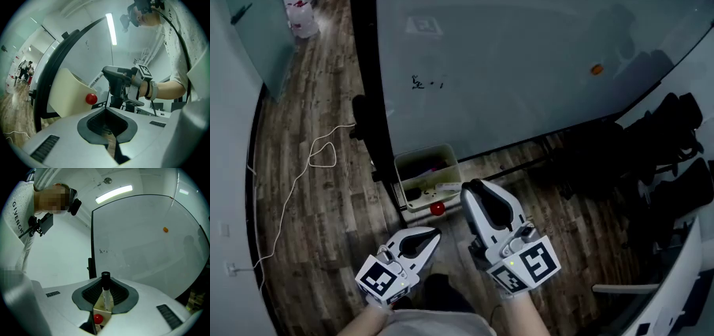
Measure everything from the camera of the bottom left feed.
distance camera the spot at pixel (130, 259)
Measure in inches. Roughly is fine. Depth: 8 in.
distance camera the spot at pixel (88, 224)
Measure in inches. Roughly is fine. Depth: 90 in.
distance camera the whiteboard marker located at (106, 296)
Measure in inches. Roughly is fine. Depth: 4 in.
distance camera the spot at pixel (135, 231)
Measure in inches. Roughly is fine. Depth: 9 in.
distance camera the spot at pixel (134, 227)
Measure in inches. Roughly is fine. Depth: 9 in.
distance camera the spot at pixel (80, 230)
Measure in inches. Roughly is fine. Depth: 79 in.
